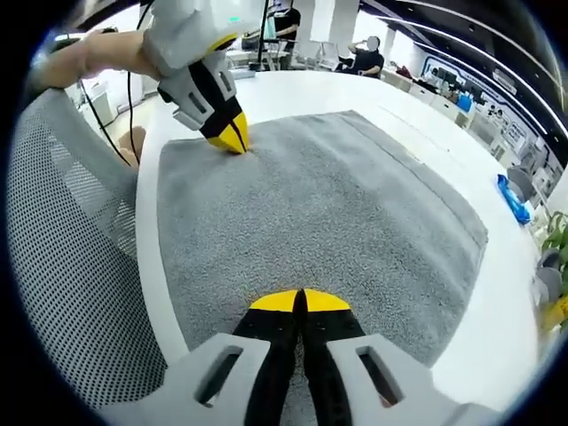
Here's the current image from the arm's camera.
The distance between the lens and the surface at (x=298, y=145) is 23.5 cm.
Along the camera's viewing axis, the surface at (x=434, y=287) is 12.3 cm out.
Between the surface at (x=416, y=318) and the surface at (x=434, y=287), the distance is 3.7 cm.
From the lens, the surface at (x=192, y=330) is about 9.3 cm away.
